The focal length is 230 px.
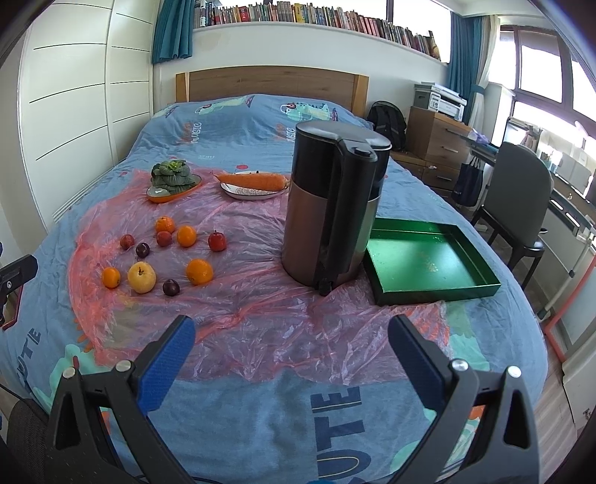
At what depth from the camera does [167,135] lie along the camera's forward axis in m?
1.04

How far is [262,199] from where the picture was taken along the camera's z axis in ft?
1.81

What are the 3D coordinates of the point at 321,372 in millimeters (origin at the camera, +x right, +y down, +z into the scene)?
(37, 146, 243)

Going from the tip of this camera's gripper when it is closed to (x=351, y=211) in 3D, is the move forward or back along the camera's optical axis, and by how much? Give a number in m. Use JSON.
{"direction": "forward", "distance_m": 0.083}

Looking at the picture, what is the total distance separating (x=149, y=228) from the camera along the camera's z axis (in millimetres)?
442

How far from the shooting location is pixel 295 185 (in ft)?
0.98

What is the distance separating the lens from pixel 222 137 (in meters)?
1.06

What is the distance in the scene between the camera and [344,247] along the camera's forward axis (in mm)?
239

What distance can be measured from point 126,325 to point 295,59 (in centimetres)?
193.1

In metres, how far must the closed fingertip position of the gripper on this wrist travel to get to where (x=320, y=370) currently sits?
0.16

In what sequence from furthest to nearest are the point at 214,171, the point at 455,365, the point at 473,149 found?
the point at 473,149, the point at 214,171, the point at 455,365

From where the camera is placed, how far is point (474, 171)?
4.102ft

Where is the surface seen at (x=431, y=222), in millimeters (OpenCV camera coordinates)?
(345, -66, 482)

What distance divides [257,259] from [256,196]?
21.4 centimetres

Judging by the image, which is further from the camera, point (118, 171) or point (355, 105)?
point (355, 105)

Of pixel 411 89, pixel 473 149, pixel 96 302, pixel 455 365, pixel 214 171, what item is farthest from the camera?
pixel 411 89

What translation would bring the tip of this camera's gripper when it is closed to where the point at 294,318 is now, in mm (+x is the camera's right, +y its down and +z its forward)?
(3, 56, 170)

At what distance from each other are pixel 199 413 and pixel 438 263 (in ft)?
1.62

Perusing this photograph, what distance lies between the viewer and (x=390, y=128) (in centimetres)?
149.2

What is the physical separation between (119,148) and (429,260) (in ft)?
5.84

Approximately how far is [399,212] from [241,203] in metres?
0.41

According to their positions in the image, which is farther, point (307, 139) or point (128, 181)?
point (128, 181)

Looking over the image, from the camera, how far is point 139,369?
6.2 cm

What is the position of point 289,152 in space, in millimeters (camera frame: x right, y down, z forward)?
(-7, -415, 918)

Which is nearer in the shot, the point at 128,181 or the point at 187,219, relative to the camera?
the point at 187,219

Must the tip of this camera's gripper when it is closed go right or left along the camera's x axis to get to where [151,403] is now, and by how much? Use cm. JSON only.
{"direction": "left", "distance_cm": 5.3}

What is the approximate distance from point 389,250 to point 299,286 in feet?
0.69
